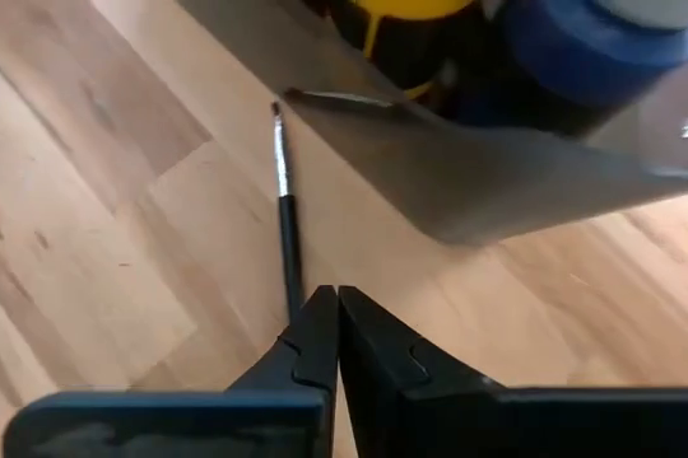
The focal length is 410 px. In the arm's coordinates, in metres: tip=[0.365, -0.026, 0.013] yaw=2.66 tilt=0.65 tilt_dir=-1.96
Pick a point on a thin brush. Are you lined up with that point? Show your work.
Thin brush: at (284, 218)
Going straight down, the gripper lands at: (340, 307)
Error right in the picture ≈ -0.018 m
Error up in the picture ≈ 0.029 m
Picture right, in the arm's axes = (cos(yaw), sin(yaw)) = (cos(2.66), sin(2.66)) = (-0.886, 0.463)
Picture up, in the arm's axes = (-sin(yaw), cos(yaw)) = (-0.463, -0.886)
Move = error right × picture right + error up × picture up = -0.018 × (-0.886, 0.463) + 0.029 × (-0.463, -0.886) = (0.003, -0.034) m
Goal = tip + move = (0.365, -0.026) + (0.003, -0.034) = (0.368, -0.060) m
Length of the move = √(0.003² + (-0.034)²) = 0.034 m
Lined up (within 0.02 m)? 0.034 ≥ 0.02, so no
